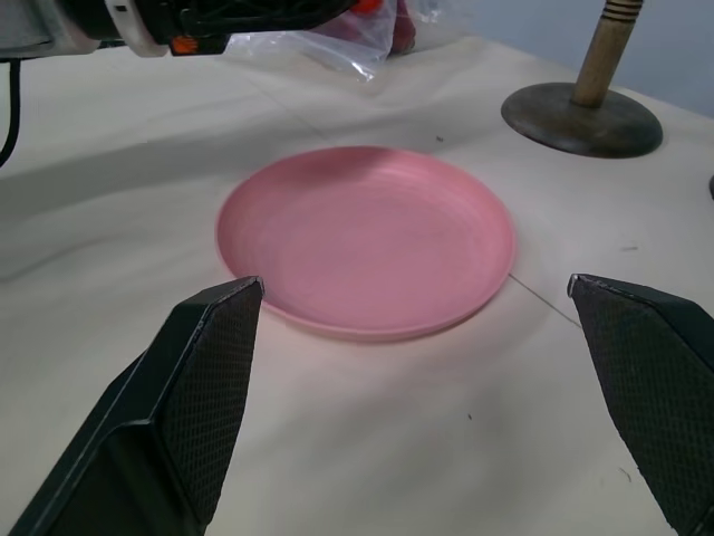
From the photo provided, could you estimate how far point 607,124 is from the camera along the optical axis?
1.415ft

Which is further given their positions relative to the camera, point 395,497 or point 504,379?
point 504,379

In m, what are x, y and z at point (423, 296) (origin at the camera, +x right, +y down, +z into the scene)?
(0.043, 0.017, 0.262)

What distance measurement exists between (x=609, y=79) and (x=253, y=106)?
367 millimetres

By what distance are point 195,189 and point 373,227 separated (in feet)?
0.48

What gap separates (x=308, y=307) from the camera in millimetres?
254

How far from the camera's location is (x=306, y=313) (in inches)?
9.86

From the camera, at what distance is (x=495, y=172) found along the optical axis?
1.292 ft

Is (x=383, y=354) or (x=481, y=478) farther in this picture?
(x=383, y=354)

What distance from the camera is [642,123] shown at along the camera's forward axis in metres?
0.44

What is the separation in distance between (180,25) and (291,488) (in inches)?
9.00

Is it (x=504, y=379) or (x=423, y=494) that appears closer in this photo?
(x=423, y=494)

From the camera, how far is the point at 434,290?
0.871ft

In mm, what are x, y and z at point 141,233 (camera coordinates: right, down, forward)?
(-146, -23, 304)

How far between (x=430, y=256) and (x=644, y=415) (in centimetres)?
21.8

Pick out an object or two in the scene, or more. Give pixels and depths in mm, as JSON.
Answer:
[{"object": "plate", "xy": [366, 238], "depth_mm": 310}]

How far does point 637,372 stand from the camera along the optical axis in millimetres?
79

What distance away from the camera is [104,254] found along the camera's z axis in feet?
0.95
